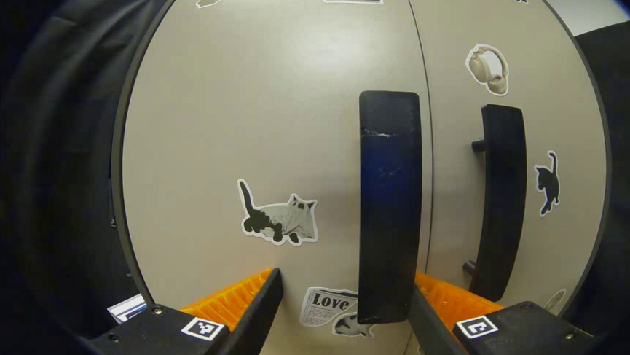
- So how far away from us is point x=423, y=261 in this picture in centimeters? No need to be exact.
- 14 centimetres
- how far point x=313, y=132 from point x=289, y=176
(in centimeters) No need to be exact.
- 3 centimetres
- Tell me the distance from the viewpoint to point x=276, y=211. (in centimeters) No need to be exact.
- 15 centimetres
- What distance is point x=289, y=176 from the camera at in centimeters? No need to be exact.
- 14 centimetres
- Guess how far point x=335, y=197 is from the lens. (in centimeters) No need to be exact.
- 14 centimetres
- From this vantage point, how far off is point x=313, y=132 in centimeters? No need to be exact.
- 14 centimetres
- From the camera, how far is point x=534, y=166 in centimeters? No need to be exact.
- 12 centimetres
